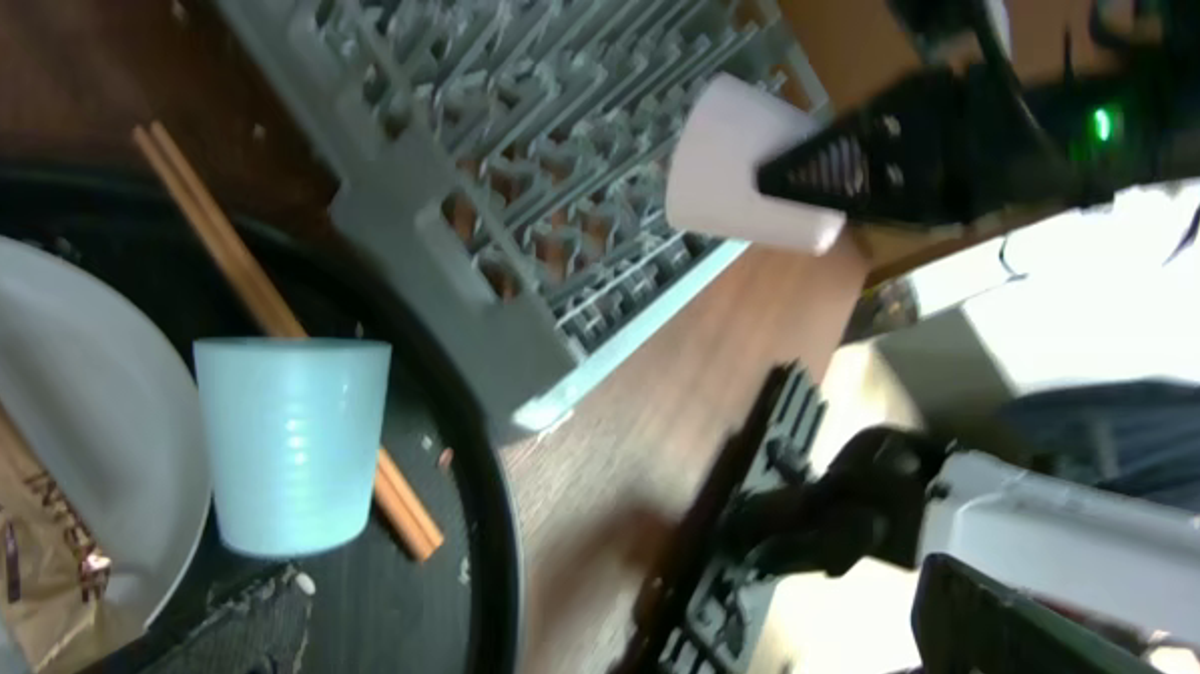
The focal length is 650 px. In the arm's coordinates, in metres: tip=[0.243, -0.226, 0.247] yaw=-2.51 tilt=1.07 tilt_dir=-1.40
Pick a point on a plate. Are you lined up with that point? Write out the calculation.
Plate: at (83, 368)
Going straight down, the gripper lands at: (222, 639)
Offset right in the image ~ -0.078 m
Offset up in the image ~ 0.100 m
Image right, in the arm's axes = (cos(yaw), sin(yaw)) = (cos(-2.51), sin(-2.51)) = (-0.807, -0.590)
Image up, in the arm's axes = (-sin(yaw), cos(yaw)) = (0.590, -0.807)
Move = offset right * image right + offset up * image up = -0.078 * (-0.807, -0.590) + 0.100 * (0.590, -0.807) = (0.122, -0.035) m
New position = tip + move = (0.243, -0.226) + (0.122, -0.035) = (0.365, -0.261) m
Distance to move = sqrt(0.122**2 + (-0.035)**2) = 0.127 m
Lined up (within 0.02 m)? 0.127 >= 0.02, so no
